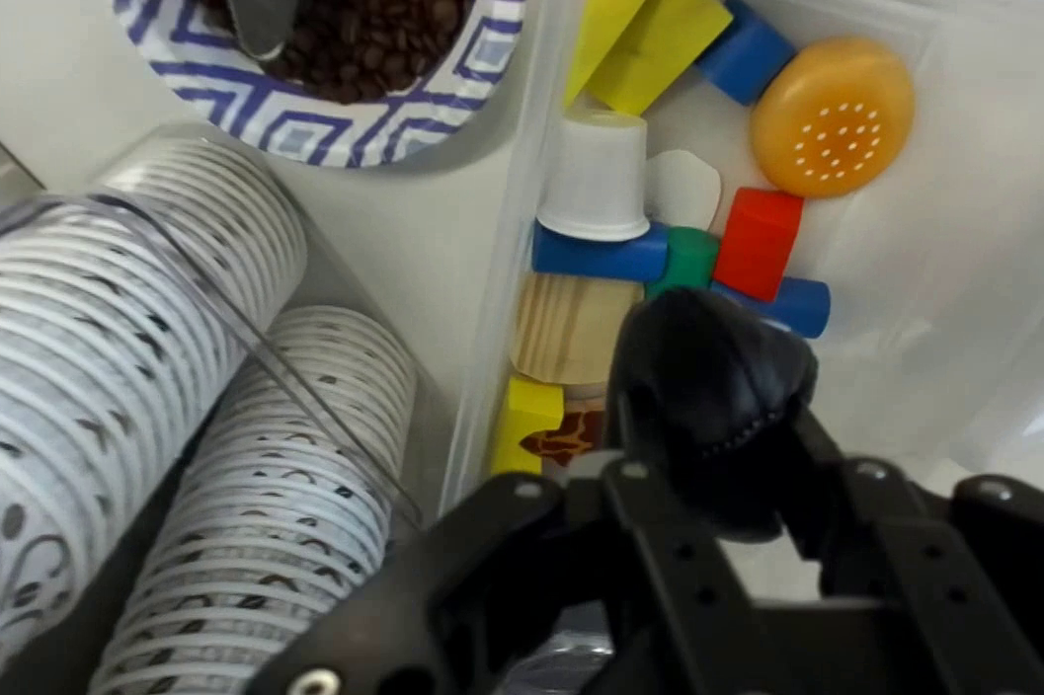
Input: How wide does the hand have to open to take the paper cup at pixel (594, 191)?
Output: ~40mm
